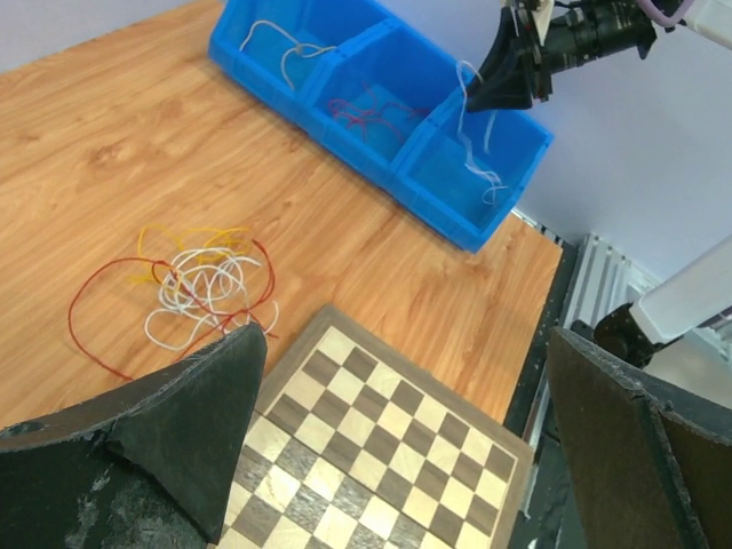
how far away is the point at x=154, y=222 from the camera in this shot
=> approx. 55.9 centimetres
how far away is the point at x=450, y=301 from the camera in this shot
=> approx. 64.8 centimetres
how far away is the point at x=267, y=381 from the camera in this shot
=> approx. 48.0 centimetres
